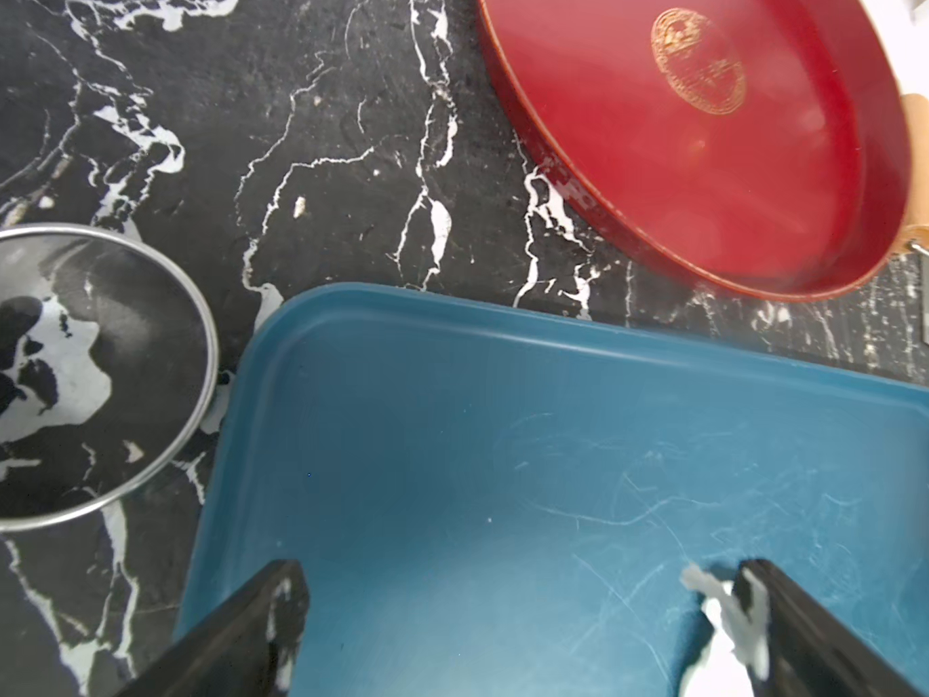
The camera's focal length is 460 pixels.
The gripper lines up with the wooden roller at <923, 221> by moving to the right.
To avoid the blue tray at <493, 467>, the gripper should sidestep right.
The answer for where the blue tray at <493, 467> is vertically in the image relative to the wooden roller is down.
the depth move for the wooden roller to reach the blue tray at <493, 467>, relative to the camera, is closer
